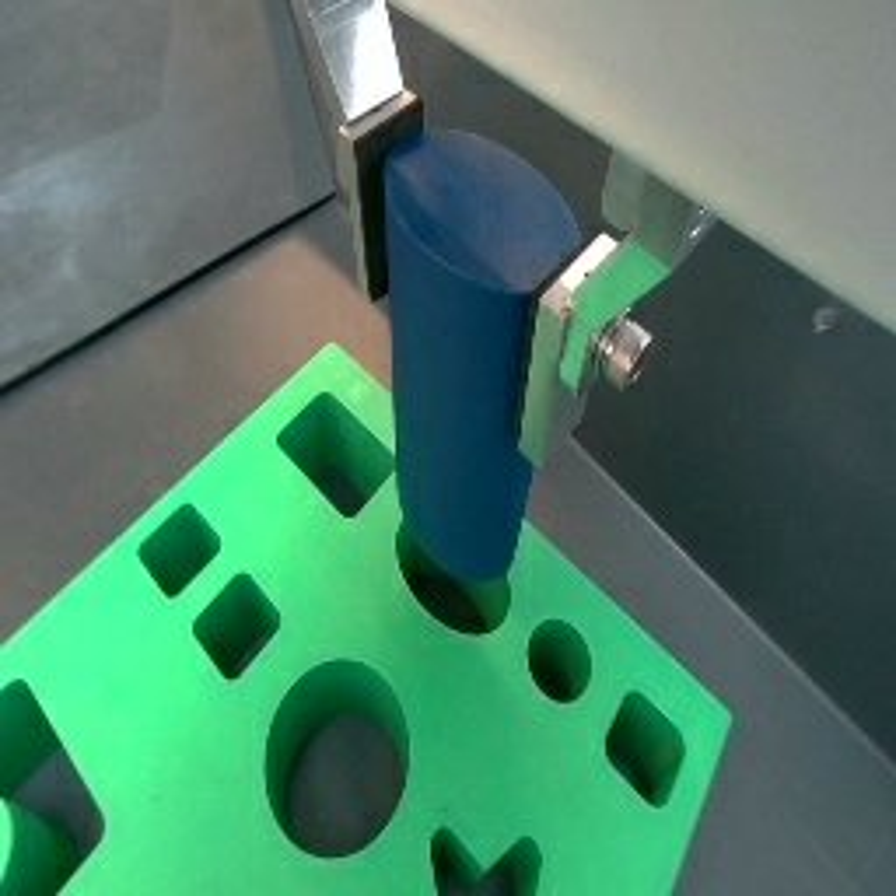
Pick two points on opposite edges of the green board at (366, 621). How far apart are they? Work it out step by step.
Real size ≈ 24.3 cm
Edge pixels: (33, 621), (631, 621)
Size in pixels = 631 - 33 = 598 px
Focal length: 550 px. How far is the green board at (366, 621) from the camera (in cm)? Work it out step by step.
Distance = focal length · real size / size in pixels = 550 · 24.3 / 598 = 22.3 cm
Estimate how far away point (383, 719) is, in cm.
24.3
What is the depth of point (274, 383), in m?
0.343
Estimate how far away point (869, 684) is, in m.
0.261
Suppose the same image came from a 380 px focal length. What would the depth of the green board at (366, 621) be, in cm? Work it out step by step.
Distance = focal length · real size / size in pixels = 380 · 24.3 / 598 = 15.4 cm
